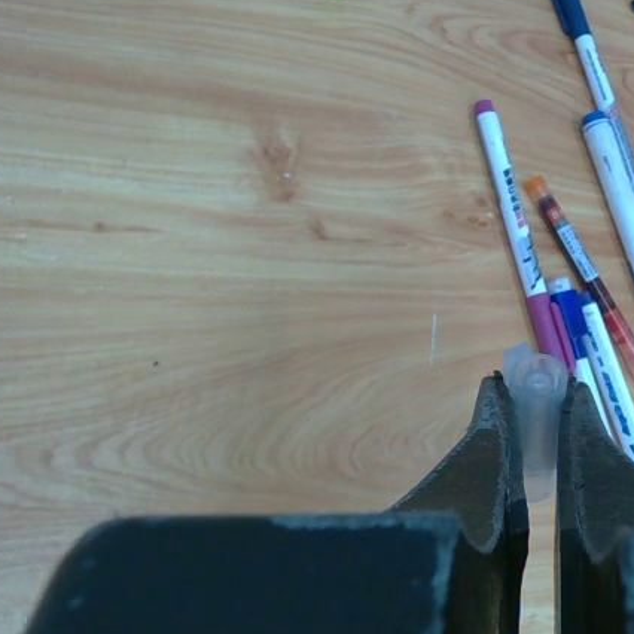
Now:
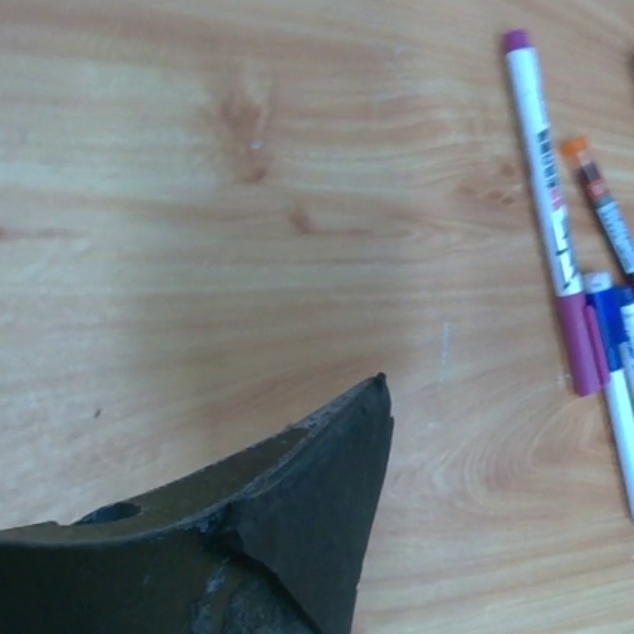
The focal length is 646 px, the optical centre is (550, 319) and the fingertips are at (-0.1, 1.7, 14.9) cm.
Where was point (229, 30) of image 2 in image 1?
[271, 98]
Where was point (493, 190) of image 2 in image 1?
[470, 215]
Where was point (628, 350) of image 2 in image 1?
[591, 343]
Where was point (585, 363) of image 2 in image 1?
[553, 350]
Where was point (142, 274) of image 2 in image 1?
[198, 262]
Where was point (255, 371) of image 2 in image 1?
[279, 341]
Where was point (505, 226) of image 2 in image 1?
[481, 244]
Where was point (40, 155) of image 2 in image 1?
[133, 175]
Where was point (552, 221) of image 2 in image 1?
[518, 236]
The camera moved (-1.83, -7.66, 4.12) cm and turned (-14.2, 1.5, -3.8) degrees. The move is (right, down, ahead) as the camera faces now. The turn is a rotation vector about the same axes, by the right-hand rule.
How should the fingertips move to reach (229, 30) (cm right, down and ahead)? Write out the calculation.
Match in image 1: (271, 98)
Lens distortion: small
Without the rotation = (271, 98) rotated by (14.2, -1.5, 3.8) degrees = (235, -129)
Parallax in y = -129 - 30 = -159 px
Pixels from centre = -129 - 319 = -448 px
Depth = (focal length * move down - pixels from centre * move ahead) / parallax = (646 * (-7.66) - (-448) * 4.12) / (-159) = (-4948.36 - (-1845.76)) / (-159) = -3102.6 / (-159) = 19.5 cm
Right of the camera ~ -9.8 cm
Down from the camera ~ -8.9 cm
From the fingertips = (right, down, depth) - fingertips = (-9.8, -8.9, 19.5) - (-0.1, 1.7, 14.9) = (-9.7, -10.6, 4.6) cm
Between the fingers? no
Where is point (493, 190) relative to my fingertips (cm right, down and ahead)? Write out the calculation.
Match in image 1: (470, 215)
Lens distortion: small
Without the rotation = (470, 215) rotated by (14.2, -1.5, 3.8) degrees = (459, 33)
Parallax in y = 33 - 190 = -157 px
Pixels from centre = 33 - 319 = -286 px
Depth = (focal length * move down - pixels from centre * move ahead) / parallax = (646 * (-7.66) - (-286) * 4.12) / (-157) = (-4948.36 - (-1178.32)) / (-157) = -3770.04 / (-157) = 24.0 cm
Right of the camera = (x - centre x) * depth / focal length = (493 - 550) * 24.0 / 646 = -2.1 cm
Down from the camera = (y - centre y) * depth / focal length = (190 - 319) * 24.0 / 646 = -4.8 cm
From the fingertips = (right, down, depth) - fingertips = (-2.1, -4.8, 24.0) - (-0.1, 1.7, 14.9) = (-2.0, -6.5, 9.1) cm
Between the fingers? no
